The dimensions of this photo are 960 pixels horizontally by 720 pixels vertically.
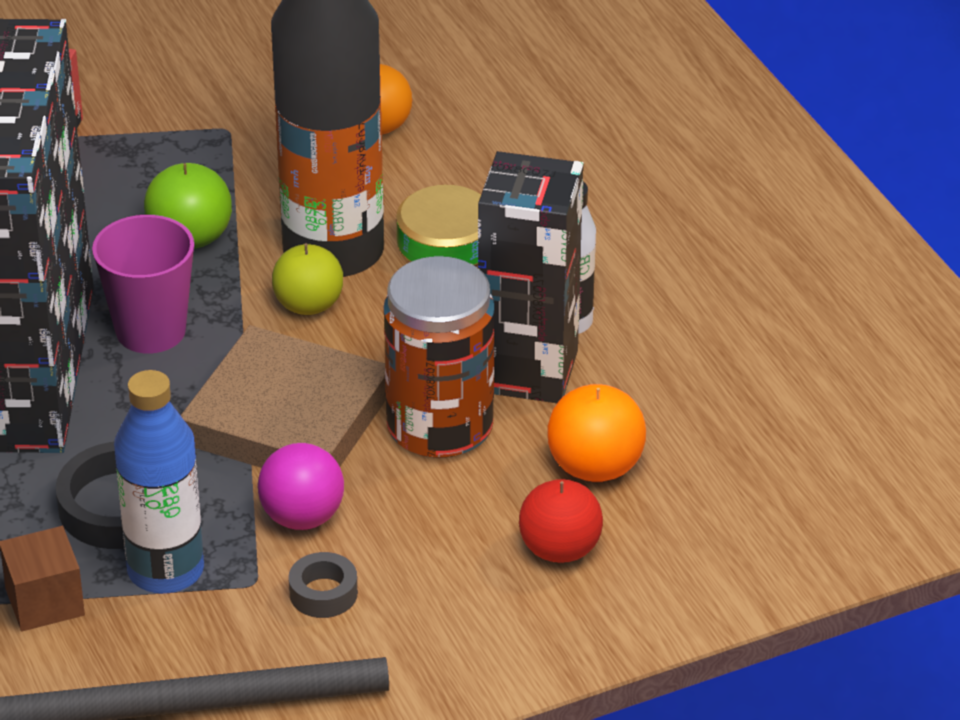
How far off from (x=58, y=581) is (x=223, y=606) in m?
0.127

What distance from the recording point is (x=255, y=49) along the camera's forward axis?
286.7cm

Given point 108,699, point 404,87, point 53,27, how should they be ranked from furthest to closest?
1. point 404,87
2. point 53,27
3. point 108,699

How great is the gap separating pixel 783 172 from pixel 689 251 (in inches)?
5.68

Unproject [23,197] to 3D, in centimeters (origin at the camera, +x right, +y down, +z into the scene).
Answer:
(-33.9, -12.1, 227.0)

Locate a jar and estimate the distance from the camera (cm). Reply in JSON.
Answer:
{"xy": [439, 357], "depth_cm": 235.9}

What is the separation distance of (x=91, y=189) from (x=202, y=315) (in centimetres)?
20.6

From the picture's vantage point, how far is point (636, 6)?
292.2cm

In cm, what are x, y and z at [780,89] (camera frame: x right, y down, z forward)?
(27.7, -24.9, 281.9)

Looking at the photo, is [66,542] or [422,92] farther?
[422,92]

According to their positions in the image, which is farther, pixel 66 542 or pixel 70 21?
pixel 70 21

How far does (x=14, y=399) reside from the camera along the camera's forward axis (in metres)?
2.400

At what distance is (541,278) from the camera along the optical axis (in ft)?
7.884

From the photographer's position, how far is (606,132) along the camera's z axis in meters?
2.768

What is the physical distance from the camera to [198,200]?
8.501ft

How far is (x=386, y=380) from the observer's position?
2.418 metres

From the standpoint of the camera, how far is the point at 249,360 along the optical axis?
97.68 inches

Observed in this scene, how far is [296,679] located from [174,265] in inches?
18.20

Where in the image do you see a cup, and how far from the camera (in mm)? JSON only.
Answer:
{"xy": [146, 280], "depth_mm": 2466}
